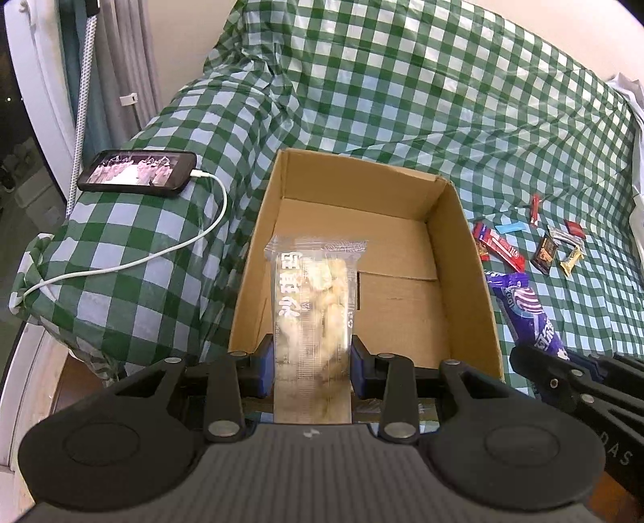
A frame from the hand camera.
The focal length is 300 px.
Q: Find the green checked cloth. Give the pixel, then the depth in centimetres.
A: (403, 101), 57.5 centimeters
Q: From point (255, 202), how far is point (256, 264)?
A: Roughly 22.1 centimeters.
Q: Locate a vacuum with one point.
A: The camera can't see the vacuum from here.
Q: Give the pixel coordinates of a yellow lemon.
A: I don't see any yellow lemon in this image.
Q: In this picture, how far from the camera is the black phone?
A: Roughly 29.9 centimeters.
